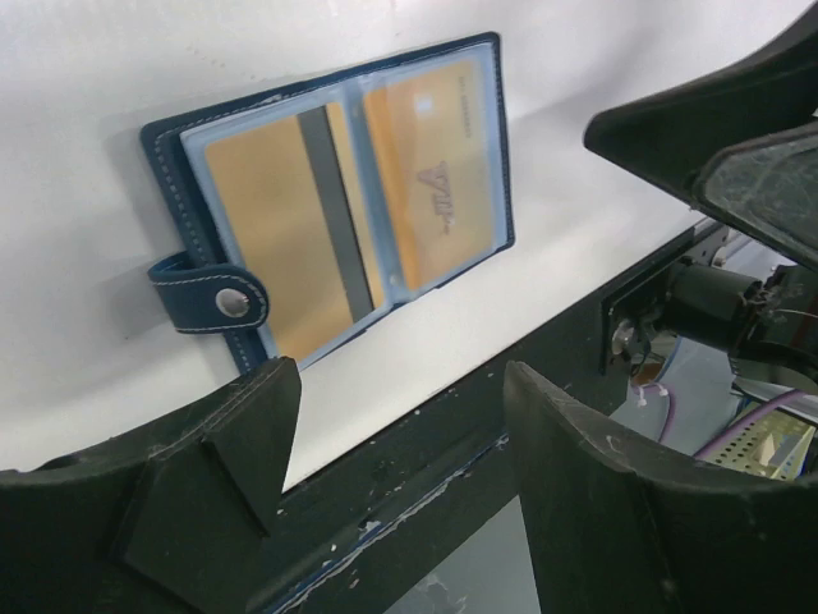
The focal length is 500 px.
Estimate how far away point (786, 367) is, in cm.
32.7
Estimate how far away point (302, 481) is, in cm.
23.5
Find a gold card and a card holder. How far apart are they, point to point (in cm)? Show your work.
Gold card: pixel (427, 124), depth ~ 20.1 cm
Card holder: pixel (350, 188), depth ~ 18.8 cm
Offset across the image ~ 4.1 cm
Depth offset = 20.1 - 18.8 = 1.3 cm
Distance = sqrt(offset across the image**2 + depth offset**2) = sqrt(4.1**2 + 1.3**2) = 4.3 cm
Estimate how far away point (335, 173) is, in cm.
18.2
